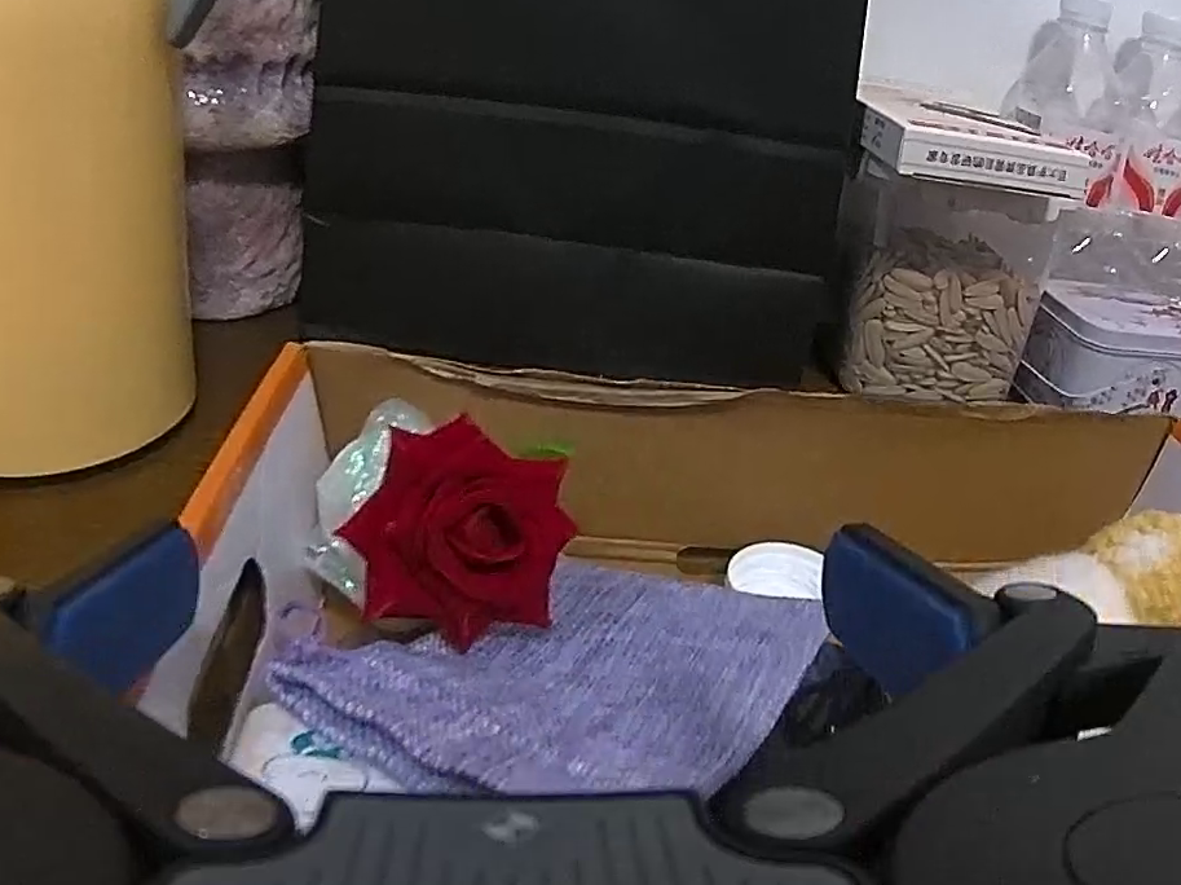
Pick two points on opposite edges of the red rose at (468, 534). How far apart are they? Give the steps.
True span ≈ 5.2 cm
Endpoints: (360, 500), (555, 563)
Span in pixels = √((555 − 360)² + (563 − 500)²) = 205 px
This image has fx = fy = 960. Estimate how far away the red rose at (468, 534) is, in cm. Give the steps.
Depth = focal length × true span / span in pixels = 960 × 5.2 / 205 = 24.4 cm
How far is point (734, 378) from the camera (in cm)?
46.3
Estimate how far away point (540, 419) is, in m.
0.31
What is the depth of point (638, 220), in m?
0.45
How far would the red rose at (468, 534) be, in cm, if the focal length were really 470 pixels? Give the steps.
Depth = focal length × true span / span in pixels = 470 × 5.2 / 205 = 11.9 cm
